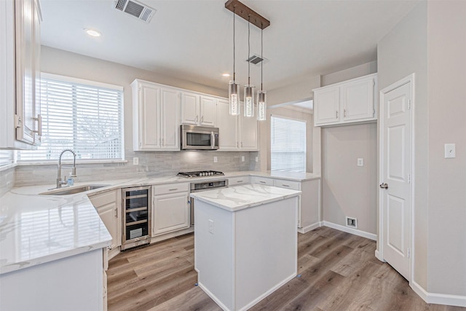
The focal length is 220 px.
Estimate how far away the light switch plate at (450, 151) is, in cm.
192.4
